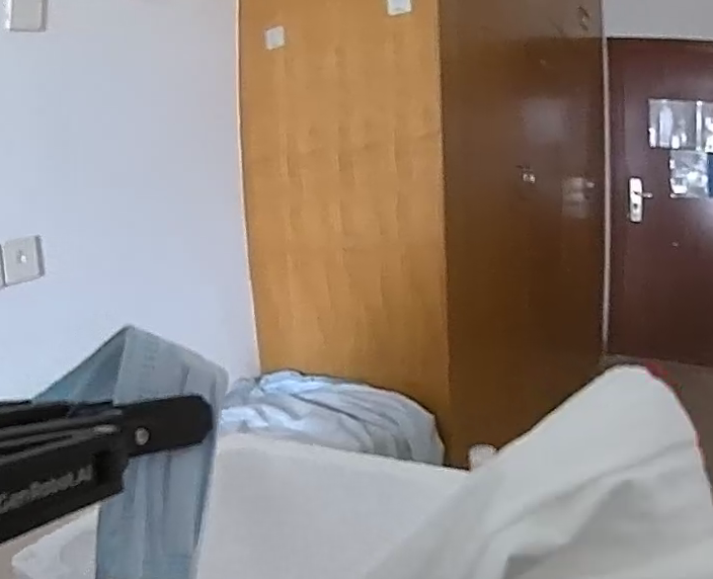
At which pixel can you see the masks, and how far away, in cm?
(156, 466), 21.3 cm

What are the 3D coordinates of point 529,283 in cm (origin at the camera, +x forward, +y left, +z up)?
(210.4, -59.2, 3.0)

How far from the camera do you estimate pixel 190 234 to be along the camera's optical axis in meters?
1.561

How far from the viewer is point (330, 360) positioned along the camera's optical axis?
1678 mm

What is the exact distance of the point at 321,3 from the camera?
59.75 inches

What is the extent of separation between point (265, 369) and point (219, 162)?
0.613 m

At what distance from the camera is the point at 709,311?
3.345 meters

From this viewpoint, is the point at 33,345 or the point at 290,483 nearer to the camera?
the point at 290,483

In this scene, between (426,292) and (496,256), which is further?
(496,256)

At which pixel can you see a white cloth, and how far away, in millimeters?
[590, 495], 124 millimeters

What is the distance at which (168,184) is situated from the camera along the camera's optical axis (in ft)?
4.882

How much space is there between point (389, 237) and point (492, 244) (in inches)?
14.96

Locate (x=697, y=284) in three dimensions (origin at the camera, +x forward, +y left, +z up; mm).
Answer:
(3364, -2025, 117)

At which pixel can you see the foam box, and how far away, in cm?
(276, 567), 34.3 cm

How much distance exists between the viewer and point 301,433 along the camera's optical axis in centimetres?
140.8

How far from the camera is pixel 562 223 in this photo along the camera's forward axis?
8.447ft

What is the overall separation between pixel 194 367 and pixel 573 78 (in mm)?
2888

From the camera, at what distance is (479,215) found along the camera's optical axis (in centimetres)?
165.3

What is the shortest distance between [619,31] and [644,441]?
12.997 ft

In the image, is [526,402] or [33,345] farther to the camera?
[526,402]
